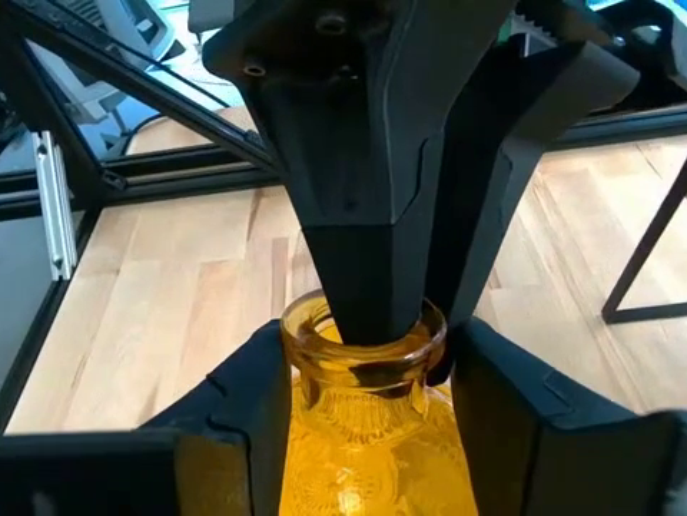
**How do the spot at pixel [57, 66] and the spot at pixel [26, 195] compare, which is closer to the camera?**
the spot at pixel [57, 66]

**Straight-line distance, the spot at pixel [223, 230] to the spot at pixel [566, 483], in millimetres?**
~461 mm

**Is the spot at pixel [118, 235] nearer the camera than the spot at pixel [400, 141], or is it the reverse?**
the spot at pixel [400, 141]

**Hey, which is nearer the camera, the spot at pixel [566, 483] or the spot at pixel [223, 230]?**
the spot at pixel [566, 483]

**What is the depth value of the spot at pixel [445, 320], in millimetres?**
~101 mm

